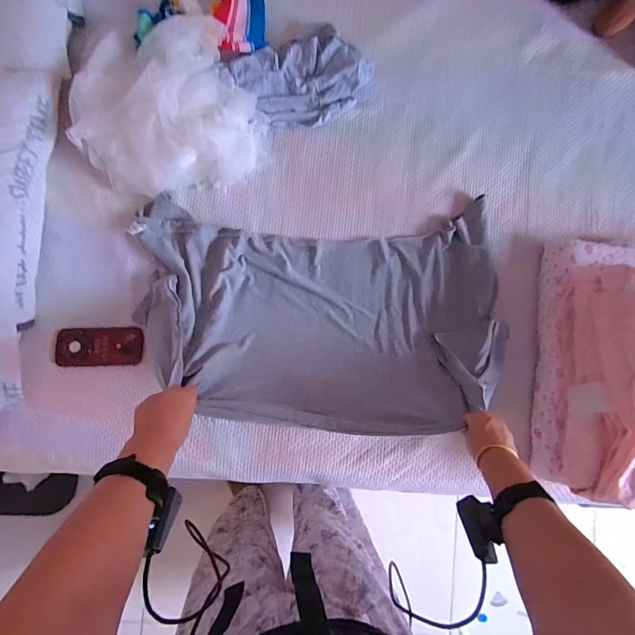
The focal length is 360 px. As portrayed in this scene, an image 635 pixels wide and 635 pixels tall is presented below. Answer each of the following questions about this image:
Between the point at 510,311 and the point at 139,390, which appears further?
the point at 510,311

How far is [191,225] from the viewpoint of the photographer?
803 millimetres

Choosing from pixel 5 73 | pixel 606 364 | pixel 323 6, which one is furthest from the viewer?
pixel 323 6

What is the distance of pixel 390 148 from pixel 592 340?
620mm

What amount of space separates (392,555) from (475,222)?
1164 millimetres

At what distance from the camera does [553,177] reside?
36.56 inches

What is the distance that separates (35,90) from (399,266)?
869 mm

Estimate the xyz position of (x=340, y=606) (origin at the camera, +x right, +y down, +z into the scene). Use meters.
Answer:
(0.033, 0.412, 0.517)

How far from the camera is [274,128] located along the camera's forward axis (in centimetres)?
86.9

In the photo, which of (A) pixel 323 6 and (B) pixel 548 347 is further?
(A) pixel 323 6

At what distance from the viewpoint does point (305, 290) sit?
84.3 centimetres

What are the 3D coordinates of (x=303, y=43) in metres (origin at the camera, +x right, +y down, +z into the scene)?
(-0.033, -0.666, 0.881)

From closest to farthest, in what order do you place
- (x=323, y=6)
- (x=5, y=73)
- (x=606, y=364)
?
(x=606, y=364) → (x=5, y=73) → (x=323, y=6)

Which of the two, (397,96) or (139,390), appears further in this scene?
(397,96)

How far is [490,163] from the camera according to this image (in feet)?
2.997

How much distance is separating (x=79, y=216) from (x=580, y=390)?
1142 mm

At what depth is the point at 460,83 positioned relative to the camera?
3.050 ft

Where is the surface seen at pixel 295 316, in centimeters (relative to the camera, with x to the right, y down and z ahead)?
(-5.0, -0.2, 83.0)

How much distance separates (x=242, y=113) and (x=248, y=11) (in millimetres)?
290

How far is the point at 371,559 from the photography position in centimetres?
72.5

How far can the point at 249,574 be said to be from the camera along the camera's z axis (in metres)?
0.677

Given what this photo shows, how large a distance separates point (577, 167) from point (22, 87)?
129.9cm

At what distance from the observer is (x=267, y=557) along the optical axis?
2.480ft
